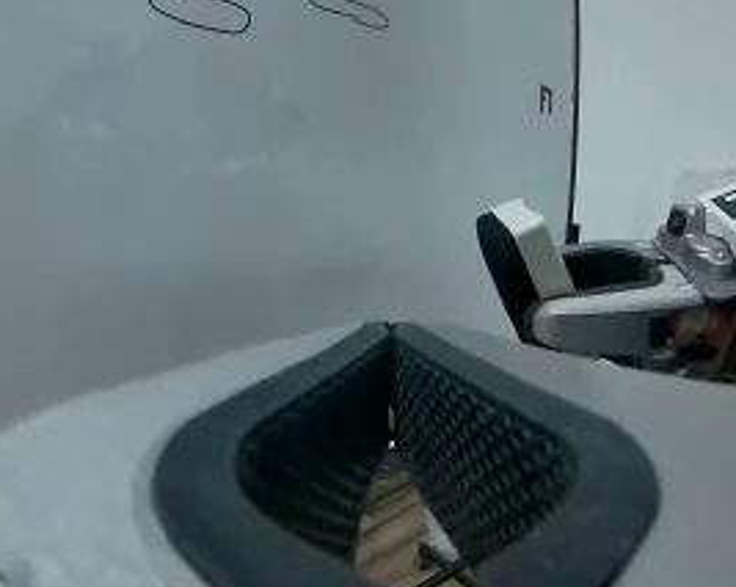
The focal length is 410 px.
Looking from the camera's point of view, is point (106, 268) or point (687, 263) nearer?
point (687, 263)

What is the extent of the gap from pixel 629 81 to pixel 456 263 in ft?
4.054

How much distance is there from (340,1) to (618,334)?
1.453ft

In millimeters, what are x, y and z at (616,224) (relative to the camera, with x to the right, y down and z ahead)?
(890, -194, 1366)

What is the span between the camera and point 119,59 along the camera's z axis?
29.6 cm

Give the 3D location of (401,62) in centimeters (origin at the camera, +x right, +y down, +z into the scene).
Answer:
(4.2, -29.6, 47.9)

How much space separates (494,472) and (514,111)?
2.340 feet

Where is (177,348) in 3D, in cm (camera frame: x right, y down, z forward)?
(-18.4, 6.2, 41.4)

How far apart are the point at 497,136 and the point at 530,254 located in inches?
19.55

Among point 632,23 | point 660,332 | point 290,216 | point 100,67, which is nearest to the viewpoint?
point 660,332

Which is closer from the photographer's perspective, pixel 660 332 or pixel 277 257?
pixel 660 332

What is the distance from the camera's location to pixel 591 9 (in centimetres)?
126.1

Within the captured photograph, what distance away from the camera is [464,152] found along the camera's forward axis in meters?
0.596

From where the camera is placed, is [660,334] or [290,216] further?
[290,216]

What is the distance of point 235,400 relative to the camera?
0.076 meters

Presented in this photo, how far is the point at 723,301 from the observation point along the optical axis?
19.2 cm

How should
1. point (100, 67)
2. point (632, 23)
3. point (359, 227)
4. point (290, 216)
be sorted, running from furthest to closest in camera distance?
point (632, 23)
point (359, 227)
point (290, 216)
point (100, 67)

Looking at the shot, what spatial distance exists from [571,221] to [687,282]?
0.726 meters

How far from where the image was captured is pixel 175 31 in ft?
1.026

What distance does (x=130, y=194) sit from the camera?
0.343 meters

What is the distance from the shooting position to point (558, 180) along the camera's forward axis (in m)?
0.799

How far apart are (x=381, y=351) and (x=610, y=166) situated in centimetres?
158.4

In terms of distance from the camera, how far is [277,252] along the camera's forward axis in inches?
17.72
